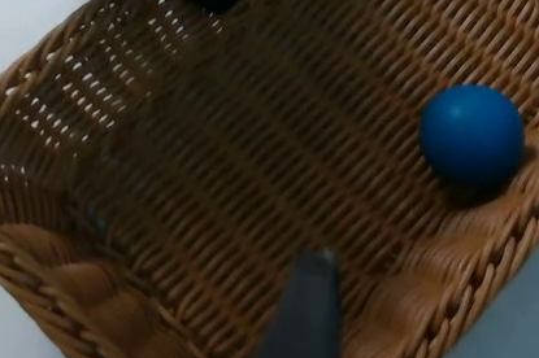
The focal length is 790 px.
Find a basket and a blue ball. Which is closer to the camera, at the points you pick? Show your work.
Basket: at (140, 177), depth ≈ 37.0 cm
Blue ball: at (469, 123), depth ≈ 33.6 cm
Comparison: 33.6 < 37.0
Closer to the camera: blue ball
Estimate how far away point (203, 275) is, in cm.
35.3
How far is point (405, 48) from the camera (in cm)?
39.5
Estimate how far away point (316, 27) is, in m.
0.399
